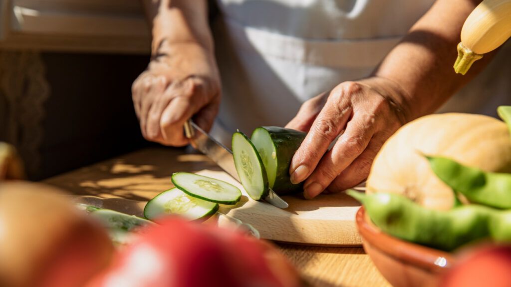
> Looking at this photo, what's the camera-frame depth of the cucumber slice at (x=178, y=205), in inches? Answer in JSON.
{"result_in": 25.5}
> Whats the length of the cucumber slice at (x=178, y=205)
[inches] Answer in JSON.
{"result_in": 2.3}
